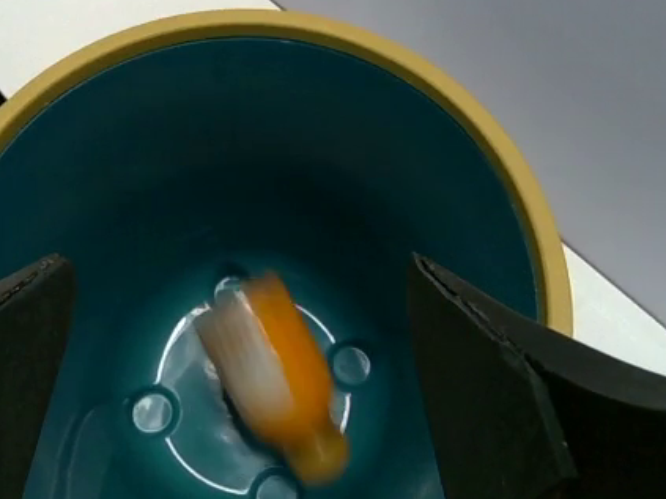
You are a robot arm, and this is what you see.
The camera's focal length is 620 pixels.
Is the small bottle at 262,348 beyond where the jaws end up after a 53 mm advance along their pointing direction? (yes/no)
yes

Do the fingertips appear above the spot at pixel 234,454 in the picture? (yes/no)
yes

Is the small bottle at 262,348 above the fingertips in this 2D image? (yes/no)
no

